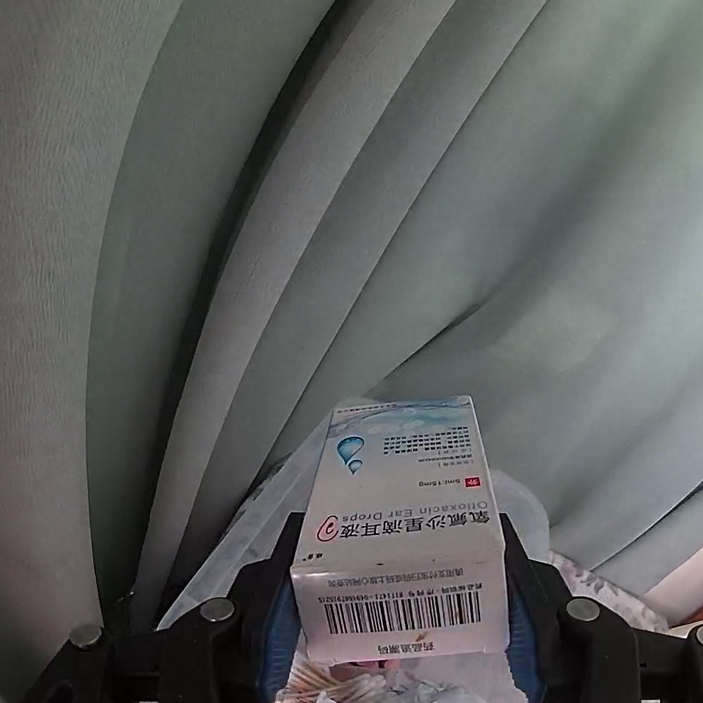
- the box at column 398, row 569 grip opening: 45mm
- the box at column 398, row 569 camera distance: 87mm
